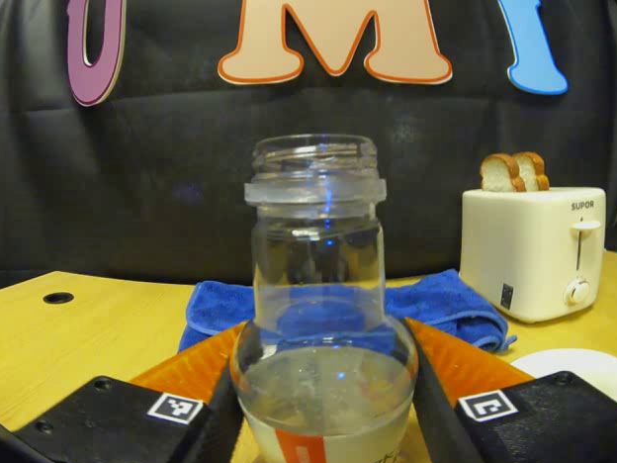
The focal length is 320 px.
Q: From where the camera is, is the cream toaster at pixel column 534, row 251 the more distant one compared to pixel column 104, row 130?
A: no
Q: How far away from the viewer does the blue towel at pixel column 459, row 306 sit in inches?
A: about 11.0 inches
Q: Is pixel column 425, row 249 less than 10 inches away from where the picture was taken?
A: no
